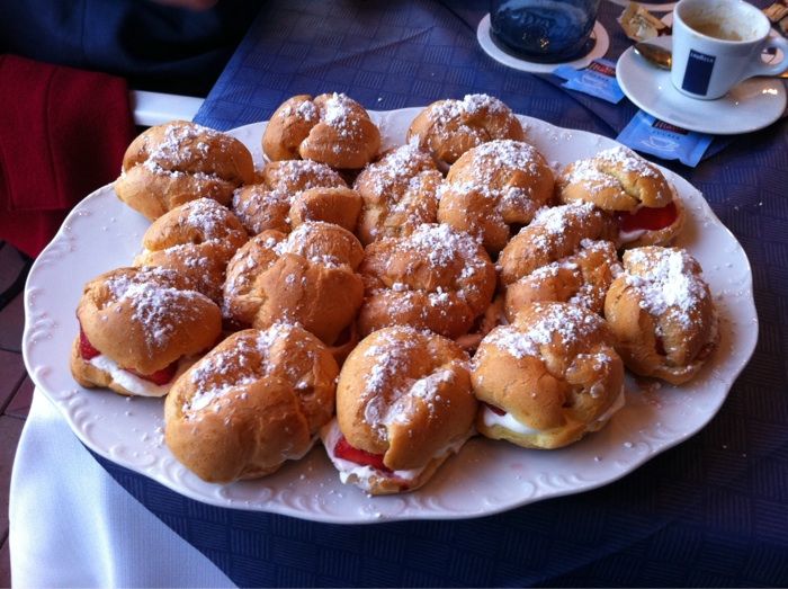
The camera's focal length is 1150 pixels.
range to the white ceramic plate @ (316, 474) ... 53.9 cm
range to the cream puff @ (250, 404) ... 51.9 cm
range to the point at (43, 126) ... 82.1 cm
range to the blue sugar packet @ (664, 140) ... 77.0 cm
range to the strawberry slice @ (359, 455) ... 53.0 cm
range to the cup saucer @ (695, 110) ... 78.4 cm
